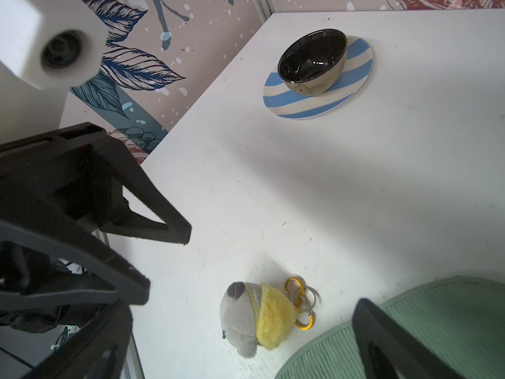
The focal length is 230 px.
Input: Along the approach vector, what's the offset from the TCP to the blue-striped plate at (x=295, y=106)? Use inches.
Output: 14.4
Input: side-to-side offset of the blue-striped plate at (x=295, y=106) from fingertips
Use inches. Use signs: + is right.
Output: 3.8
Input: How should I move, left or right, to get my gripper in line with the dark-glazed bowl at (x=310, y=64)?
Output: right
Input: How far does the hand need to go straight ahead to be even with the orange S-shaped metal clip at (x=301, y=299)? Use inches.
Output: 4.7
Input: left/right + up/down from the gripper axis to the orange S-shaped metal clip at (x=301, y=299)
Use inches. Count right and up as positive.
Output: [2.8, -5.7]
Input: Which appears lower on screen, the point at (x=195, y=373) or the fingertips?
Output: the point at (x=195, y=373)
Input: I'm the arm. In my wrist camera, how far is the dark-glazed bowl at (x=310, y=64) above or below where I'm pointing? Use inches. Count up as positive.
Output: 3.3
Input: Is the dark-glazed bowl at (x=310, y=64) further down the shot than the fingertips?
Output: no
